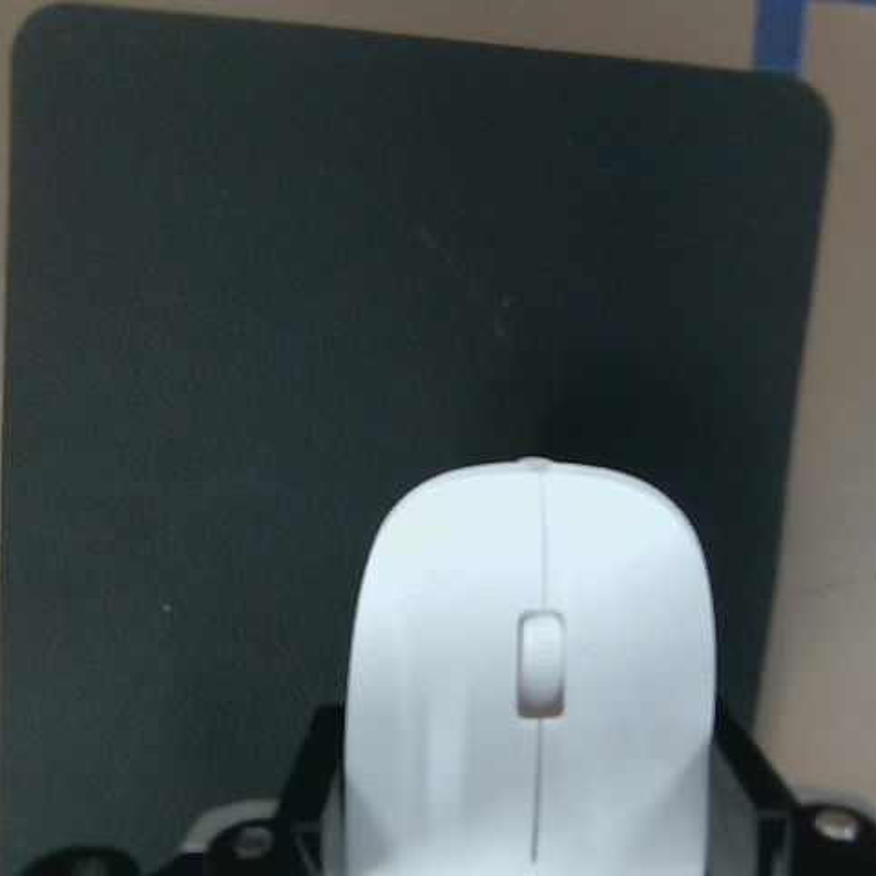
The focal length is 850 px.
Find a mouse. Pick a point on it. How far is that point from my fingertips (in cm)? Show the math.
Where the fingertips would meet: pixel (516, 743), depth ≈ 16.0 cm
Mouse: pixel (530, 694), depth ≈ 13.1 cm
Forward = object depth − fingertip depth = 13.1 − 16.0 = -2.9 cm
Right of the fingertips ≈ 0.0 cm
Down from the fingertips ≈ -1.8 cm
Total distance = √(forward² + right² + down²) = √((-2.9)² + 0.0² + (-1.8)²) = 3.4 cm
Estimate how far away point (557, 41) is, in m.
0.173
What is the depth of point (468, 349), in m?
0.179
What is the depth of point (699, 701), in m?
0.136
